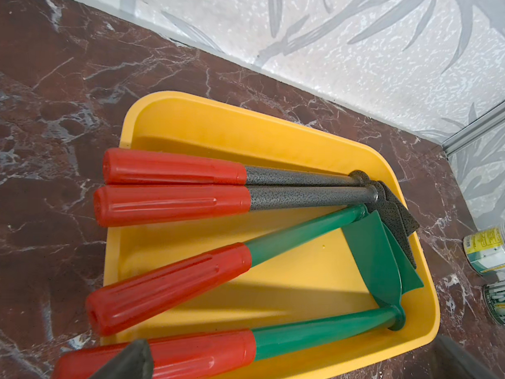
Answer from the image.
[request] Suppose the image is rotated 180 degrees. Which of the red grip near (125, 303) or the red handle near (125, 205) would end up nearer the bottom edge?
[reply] The red handle
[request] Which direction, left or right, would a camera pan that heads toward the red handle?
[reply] Left
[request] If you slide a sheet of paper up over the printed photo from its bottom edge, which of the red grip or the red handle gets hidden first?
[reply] The red grip
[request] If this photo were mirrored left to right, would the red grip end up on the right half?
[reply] Yes
